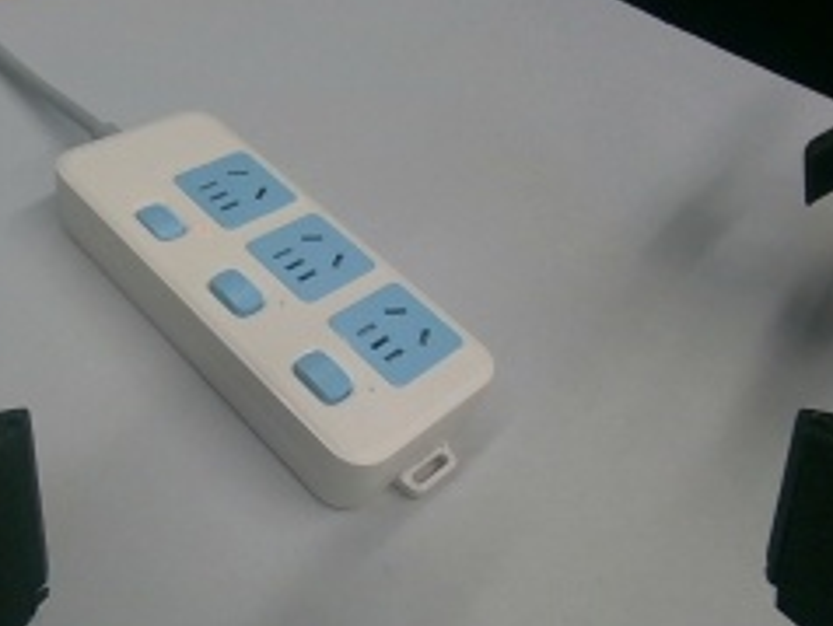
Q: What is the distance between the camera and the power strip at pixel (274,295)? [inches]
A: ~9.8 inches
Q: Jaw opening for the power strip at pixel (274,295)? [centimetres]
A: ~7.2 centimetres
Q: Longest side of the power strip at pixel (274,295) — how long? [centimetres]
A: ~17.3 centimetres
